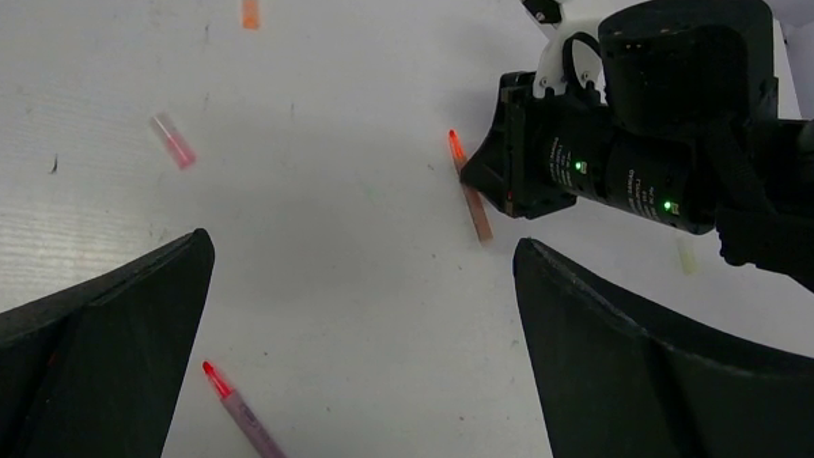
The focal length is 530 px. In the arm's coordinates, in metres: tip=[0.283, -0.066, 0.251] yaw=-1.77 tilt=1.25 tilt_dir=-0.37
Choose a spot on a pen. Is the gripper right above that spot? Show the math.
Pen: pixel (258, 438)
Going straight down, the gripper lands at: (217, 315)
Offset right in the image ≈ 0.034 m
Offset up in the image ≈ -0.077 m
Image right, in the arm's axes = (cos(yaw), sin(yaw)) = (cos(-1.77), sin(-1.77)) = (-0.198, -0.980)
Image up, in the arm's axes = (-sin(yaw), cos(yaw)) = (0.980, -0.198)
Move = offset right × image right + offset up × image up = 0.034 × (-0.198, -0.980) + (-0.077) × (0.980, -0.198) = (-0.082, -0.018) m
New position = tip + move = (0.283, -0.066) + (-0.082, -0.018) = (0.201, -0.084) m
Length of the move = √((-0.082)² + (-0.018)²) = 0.084 m
Lined up (within 0.02 m)? 0.084 ≥ 0.02, so no
